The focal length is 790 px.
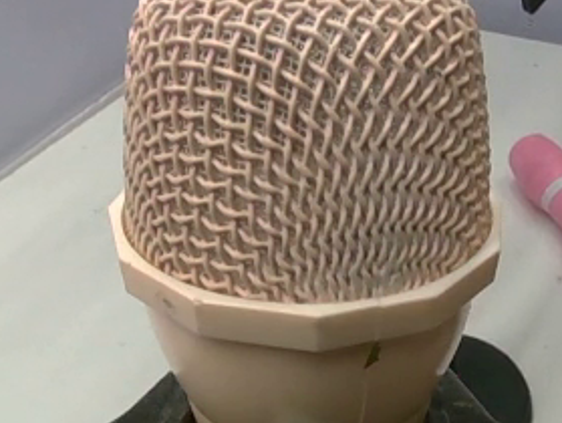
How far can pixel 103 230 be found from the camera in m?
0.701

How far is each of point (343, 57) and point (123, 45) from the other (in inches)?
33.82

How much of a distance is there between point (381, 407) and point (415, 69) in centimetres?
4.2

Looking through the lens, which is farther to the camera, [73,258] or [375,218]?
[73,258]

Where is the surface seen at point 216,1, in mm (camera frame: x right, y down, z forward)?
(-6, -21, 84)

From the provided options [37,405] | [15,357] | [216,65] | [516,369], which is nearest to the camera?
[216,65]

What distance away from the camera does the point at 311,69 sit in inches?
3.20

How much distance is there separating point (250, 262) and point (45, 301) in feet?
1.925

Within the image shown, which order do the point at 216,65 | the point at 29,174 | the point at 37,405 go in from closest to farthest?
the point at 216,65, the point at 37,405, the point at 29,174

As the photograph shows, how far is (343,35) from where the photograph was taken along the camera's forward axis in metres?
0.081

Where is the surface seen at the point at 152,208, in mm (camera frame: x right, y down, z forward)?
(-14, 0, 91)

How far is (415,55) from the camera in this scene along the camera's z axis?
8.4 centimetres

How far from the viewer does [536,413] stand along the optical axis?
47.1 centimetres

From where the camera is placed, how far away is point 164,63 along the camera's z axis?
0.085m

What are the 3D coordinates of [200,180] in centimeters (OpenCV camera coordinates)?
(-0.8, -0.3, 8.6)

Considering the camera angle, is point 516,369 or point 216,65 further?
point 516,369

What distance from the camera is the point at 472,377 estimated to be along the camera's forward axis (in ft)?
1.612

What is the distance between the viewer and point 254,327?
87 millimetres

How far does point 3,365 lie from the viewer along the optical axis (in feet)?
1.948

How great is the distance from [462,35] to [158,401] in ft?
0.224

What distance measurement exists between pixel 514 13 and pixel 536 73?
0.386 ft

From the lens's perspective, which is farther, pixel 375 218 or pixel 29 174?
pixel 29 174

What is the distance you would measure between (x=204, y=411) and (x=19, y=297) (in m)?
0.584
